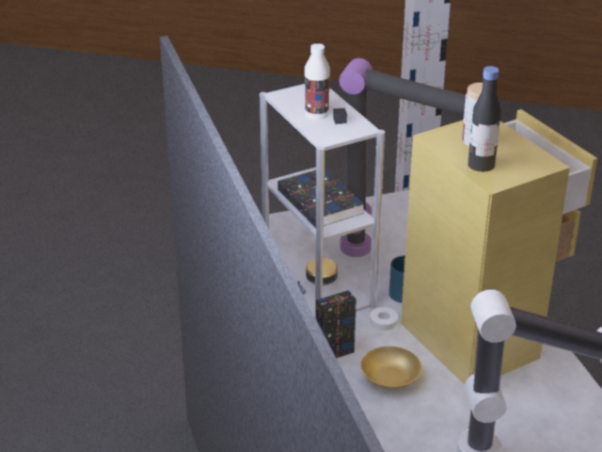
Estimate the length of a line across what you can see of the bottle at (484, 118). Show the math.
Real size ≈ 5.7 cm
Endpoints: (472, 118), (500, 120)
Size in the image = sqrt((500 - 472)^2 + (120 - 118)^2) = 28 px
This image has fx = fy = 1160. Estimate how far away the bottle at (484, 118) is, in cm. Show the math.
Depth = focal length * real size / size in the image = 1160 * 5.7 / 28 = 236.1 cm
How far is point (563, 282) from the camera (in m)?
4.325
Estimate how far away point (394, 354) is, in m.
2.816
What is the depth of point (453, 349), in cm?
275.4
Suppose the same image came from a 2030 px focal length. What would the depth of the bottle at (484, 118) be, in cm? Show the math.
Depth = focal length * real size / size in the image = 2030 * 5.7 / 28 = 413.2 cm
